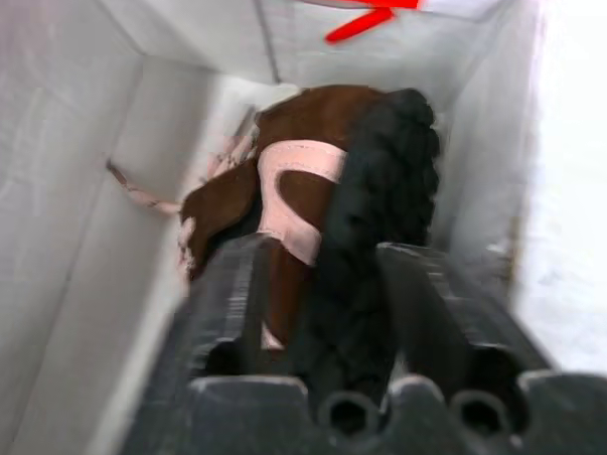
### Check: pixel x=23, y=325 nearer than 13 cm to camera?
No.

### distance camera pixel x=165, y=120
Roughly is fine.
Around 22 cm.

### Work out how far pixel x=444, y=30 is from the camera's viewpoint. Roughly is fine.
It's about 15 cm away.

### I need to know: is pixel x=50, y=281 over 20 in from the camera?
No.

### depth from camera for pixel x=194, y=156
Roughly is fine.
Roughly 21 cm.

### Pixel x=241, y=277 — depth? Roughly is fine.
Roughly 7 cm from the viewpoint.

